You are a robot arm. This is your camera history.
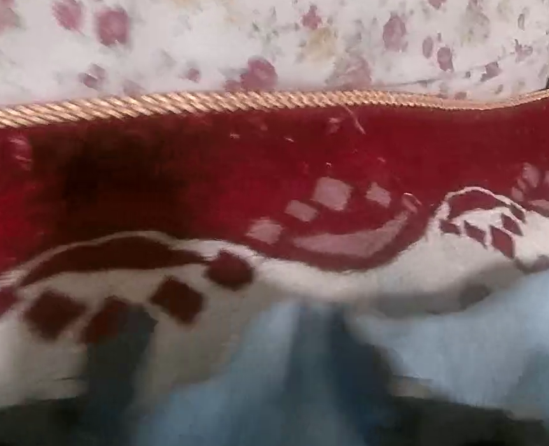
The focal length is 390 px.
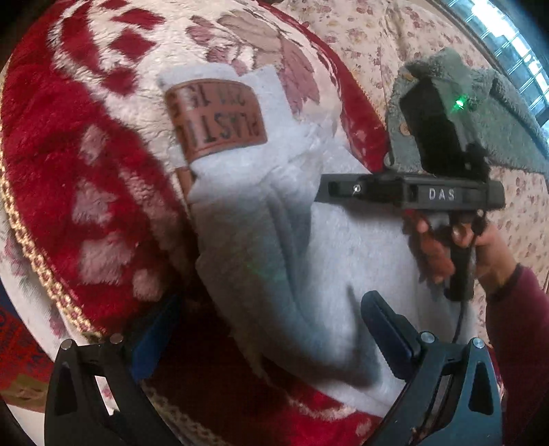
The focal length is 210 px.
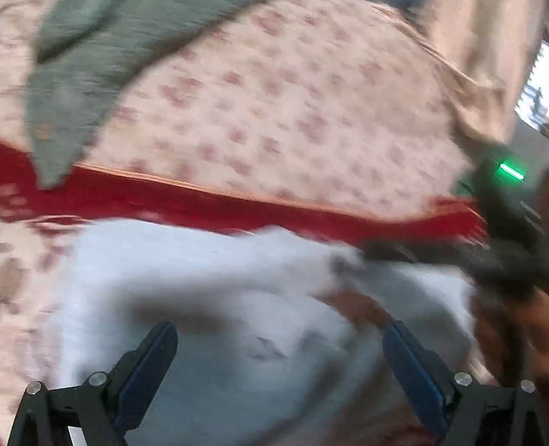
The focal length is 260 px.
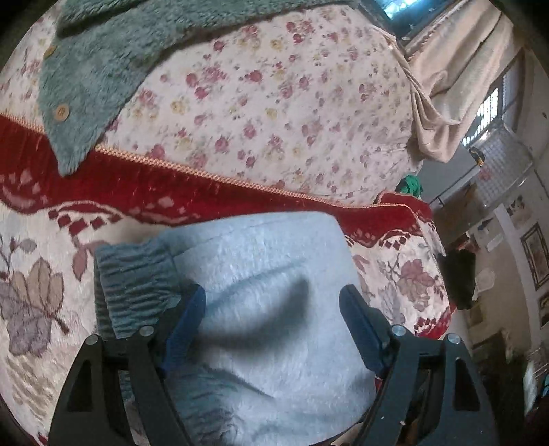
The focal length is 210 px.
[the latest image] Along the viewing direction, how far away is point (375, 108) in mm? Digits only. 494
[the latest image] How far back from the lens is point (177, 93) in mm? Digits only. 266
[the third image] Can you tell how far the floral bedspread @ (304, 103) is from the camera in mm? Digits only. 475
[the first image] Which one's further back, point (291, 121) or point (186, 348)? point (291, 121)
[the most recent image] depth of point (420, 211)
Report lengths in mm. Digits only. 786
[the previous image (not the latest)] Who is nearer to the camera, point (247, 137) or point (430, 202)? point (247, 137)
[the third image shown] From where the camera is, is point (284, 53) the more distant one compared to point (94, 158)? Yes.
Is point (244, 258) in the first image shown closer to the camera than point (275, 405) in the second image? No.
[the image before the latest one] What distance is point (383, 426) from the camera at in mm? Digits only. 171
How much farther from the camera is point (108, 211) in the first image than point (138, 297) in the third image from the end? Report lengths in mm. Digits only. 107
